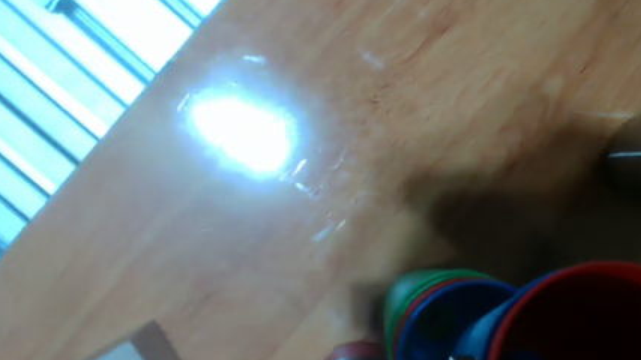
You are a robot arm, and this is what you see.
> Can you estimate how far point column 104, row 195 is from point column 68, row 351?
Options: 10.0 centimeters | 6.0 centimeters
10.0 centimeters
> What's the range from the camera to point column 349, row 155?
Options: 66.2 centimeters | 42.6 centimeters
42.6 centimeters
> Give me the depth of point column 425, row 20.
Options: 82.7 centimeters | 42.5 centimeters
42.5 centimeters
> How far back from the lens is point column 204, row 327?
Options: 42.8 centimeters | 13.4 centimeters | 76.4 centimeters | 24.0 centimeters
42.8 centimeters
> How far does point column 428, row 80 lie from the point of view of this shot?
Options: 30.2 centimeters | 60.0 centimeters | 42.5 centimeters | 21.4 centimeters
42.5 centimeters
